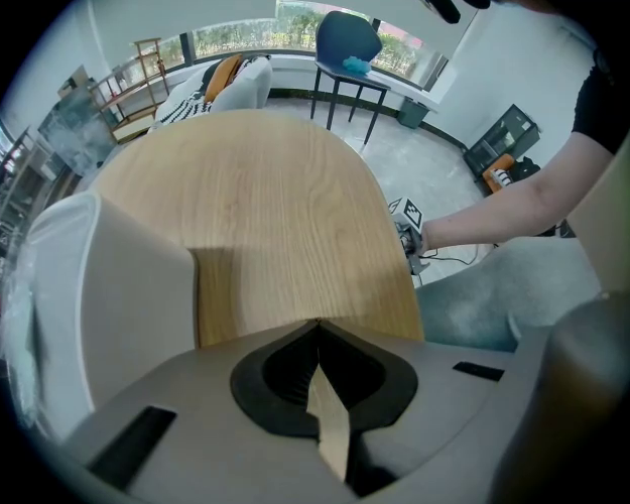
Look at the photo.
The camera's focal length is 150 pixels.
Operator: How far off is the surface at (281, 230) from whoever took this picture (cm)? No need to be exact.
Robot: 13
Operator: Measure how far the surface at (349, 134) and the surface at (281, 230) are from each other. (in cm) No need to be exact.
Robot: 124
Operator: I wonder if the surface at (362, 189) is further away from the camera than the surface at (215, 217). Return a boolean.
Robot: true
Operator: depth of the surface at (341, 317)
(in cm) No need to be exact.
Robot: 11
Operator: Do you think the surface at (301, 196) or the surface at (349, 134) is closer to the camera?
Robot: surface at (301, 196)
